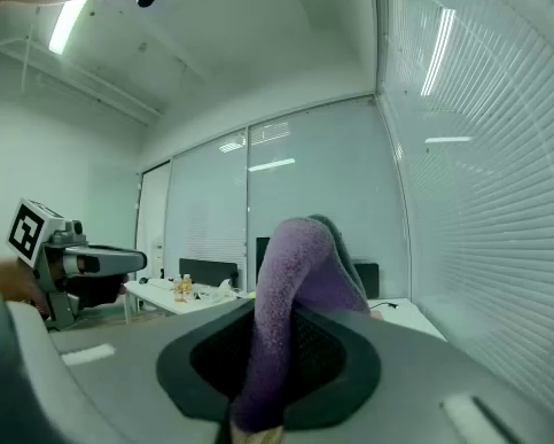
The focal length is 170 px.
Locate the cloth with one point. column 274, row 295
